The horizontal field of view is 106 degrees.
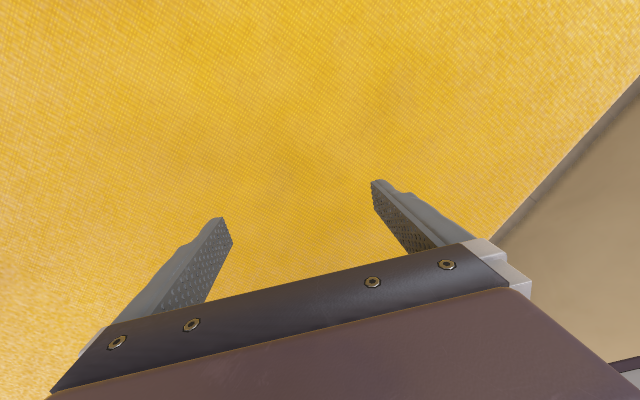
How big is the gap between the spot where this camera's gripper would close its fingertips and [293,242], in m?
0.10

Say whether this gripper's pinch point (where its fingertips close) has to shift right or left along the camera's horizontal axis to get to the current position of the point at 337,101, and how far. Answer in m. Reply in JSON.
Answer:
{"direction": "right", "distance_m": 0.031}

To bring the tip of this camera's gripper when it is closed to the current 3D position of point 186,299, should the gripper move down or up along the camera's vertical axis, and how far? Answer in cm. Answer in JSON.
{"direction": "down", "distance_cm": 3.7}

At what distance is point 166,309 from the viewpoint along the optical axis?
10.1cm

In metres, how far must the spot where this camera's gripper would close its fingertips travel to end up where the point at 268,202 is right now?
0.08

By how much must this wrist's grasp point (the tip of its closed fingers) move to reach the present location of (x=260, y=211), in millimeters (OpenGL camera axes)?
(-48, -2, -73)

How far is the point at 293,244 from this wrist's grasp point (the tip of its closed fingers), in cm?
9.9

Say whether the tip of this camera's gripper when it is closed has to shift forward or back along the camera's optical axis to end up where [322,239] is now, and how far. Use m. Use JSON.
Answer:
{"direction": "forward", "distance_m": 0.090}

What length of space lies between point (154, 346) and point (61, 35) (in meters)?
0.27

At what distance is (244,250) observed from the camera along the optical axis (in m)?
0.27

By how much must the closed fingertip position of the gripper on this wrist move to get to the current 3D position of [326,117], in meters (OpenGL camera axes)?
(0.021, 0.088, -0.047)

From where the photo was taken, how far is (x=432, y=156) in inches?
9.96

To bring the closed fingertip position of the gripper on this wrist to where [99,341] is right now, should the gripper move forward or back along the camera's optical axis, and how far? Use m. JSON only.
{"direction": "back", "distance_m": 0.116}

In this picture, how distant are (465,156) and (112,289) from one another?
1.350 ft

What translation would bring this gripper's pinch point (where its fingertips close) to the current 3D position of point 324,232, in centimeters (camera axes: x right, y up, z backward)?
(2.0, -2.6, -8.7)

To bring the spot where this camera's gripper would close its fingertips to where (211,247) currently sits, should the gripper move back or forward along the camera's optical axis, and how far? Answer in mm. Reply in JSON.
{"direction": "back", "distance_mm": 33}

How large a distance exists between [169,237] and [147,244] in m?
0.03

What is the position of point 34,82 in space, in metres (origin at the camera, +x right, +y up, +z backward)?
(-0.237, 0.098, -0.204)

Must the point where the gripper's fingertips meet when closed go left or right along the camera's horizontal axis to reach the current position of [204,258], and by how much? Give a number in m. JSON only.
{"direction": "left", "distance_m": 0.051}

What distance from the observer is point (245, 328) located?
0.201ft
